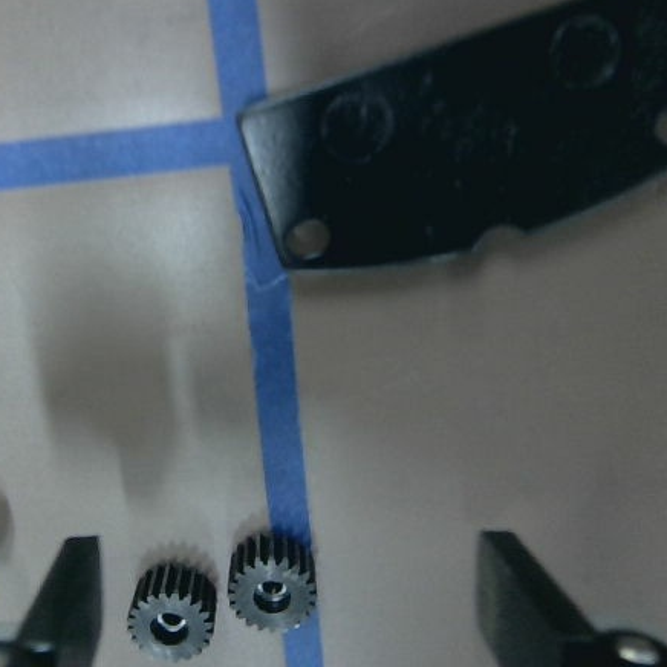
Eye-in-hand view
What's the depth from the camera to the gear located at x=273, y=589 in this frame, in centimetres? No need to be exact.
18 centimetres
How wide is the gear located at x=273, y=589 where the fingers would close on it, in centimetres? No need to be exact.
2 centimetres
